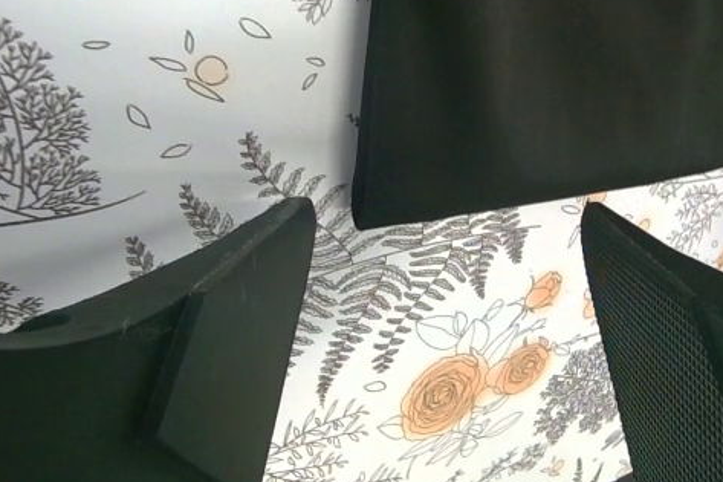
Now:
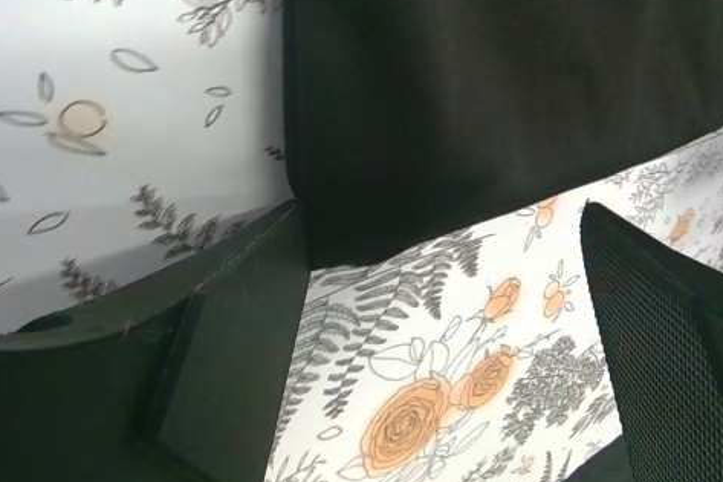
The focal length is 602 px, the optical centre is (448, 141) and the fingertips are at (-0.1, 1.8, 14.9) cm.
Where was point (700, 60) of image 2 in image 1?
out of view
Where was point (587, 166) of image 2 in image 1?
[627, 169]
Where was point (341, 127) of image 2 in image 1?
[410, 102]
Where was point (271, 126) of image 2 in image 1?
[353, 96]
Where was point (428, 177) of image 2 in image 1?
[480, 154]
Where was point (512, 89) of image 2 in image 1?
[562, 88]
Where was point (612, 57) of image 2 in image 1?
[659, 71]
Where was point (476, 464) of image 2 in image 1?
[506, 452]
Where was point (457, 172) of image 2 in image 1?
[503, 156]
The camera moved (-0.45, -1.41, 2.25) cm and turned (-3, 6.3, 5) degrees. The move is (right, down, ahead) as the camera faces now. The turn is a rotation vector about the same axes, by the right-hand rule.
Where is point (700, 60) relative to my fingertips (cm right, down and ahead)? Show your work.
Match in image 1: out of view, so can't triangulate
Estimated depth ~ 23.7 cm
Right of the camera = (x - centre x) * depth / focal length = (700 - 448) * 23.7 / 602 = 9.9 cm
Down from the camera = (y - centre y) * depth / focal length = (60 - 141) * 23.7 / 602 = -3.2 cm
Offset = (right, down, depth) - fingertips = (9.9, -3.2, 23.7) - (-0.1, 1.8, 14.9) = (10.0, -5.0, 8.8) cm
Between the fingers? no
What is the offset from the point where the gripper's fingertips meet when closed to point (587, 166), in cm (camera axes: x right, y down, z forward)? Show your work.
Match in image 1: (627, 169)
Lens distortion: small
Without the rotation = (627, 169) rotated by (3, -6.3, -5) degrees = (557, 125)
Shift in y = 125 - 166 = -41 px
Pixels from centre = 125 - 141 = -16 px
Depth = (focal length * move down - pixels from centre * move ahead) / shift = (602 * (-1.41) - (-16) * 2.25) / (-41) = (-848.82 - (-36)) / (-41) = -812.82 / (-41) = 19.8 cm
Right of the camera = (x - centre x) * depth / focal length = (587 - 448) * 19.8 / 602 = 4.6 cm
Down from the camera = (y - centre y) * depth / focal length = (166 - 141) * 19.8 / 602 = 0.8 cm
Offset = (right, down, depth) - fingertips = (4.6, 0.8, 19.8) - (-0.1, 1.8, 14.9) = (4.7, -1.0, 4.9) cm
Between the fingers? no
